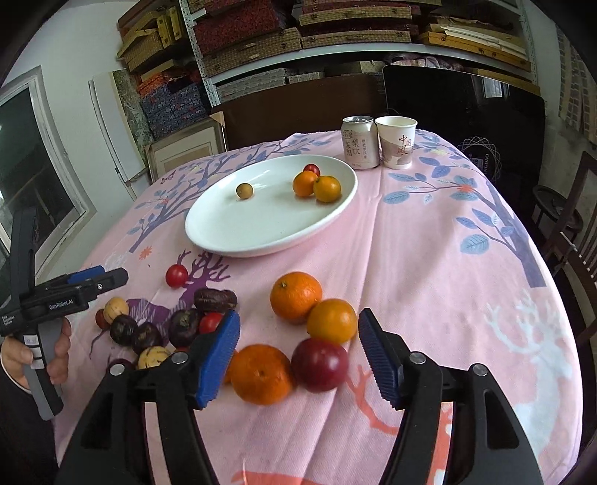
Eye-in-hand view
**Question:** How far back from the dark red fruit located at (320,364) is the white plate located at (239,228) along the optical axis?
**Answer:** Around 180 millimeters

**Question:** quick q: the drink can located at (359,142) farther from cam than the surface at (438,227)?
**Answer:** Yes

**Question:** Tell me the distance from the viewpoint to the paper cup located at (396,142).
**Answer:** Around 316 millimeters

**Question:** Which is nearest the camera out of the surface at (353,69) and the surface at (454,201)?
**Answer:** The surface at (454,201)

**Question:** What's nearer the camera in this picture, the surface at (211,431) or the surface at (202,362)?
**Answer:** The surface at (202,362)

